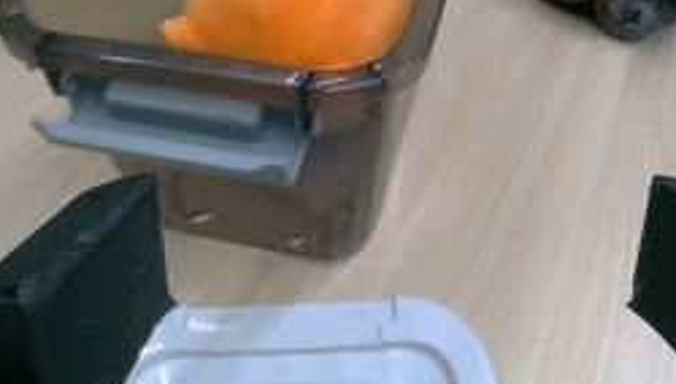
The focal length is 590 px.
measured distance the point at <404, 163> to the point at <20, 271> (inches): 11.0
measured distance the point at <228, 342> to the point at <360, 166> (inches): 3.8
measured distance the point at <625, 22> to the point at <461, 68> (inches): 4.8
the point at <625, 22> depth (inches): 15.6
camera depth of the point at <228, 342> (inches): 10.1
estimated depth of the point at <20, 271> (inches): 2.7
